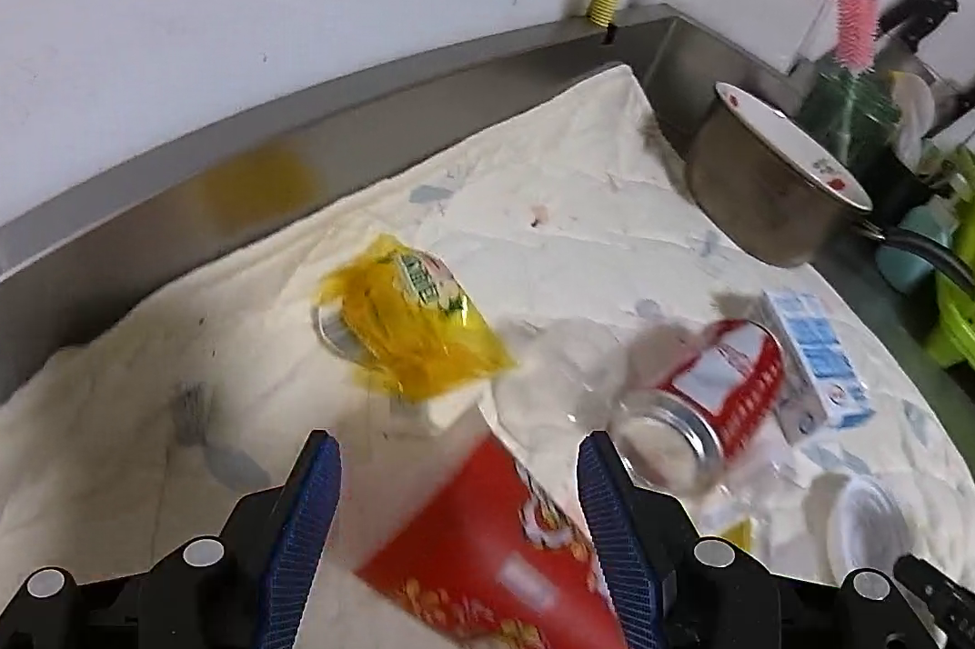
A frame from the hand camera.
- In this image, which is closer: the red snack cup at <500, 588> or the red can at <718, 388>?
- the red snack cup
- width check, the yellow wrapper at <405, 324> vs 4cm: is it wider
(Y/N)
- Y
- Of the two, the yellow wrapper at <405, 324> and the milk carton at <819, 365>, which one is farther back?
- the milk carton
